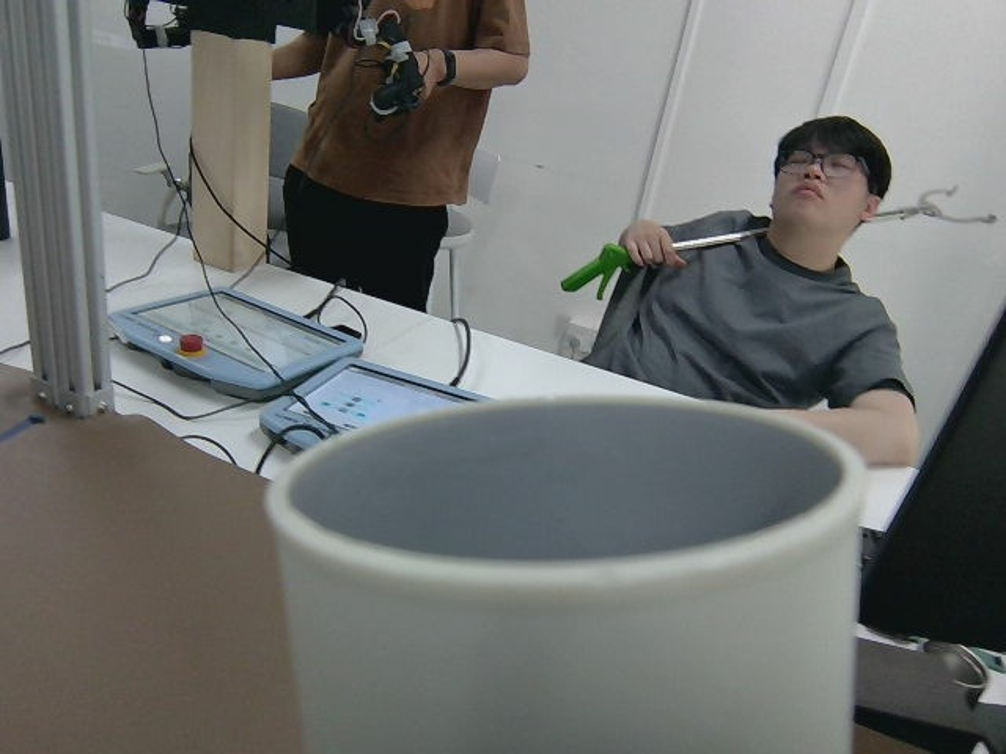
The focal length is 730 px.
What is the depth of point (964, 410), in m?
0.428
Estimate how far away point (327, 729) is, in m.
0.094
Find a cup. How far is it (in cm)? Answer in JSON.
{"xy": [568, 574], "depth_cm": 7.9}
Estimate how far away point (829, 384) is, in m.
1.229
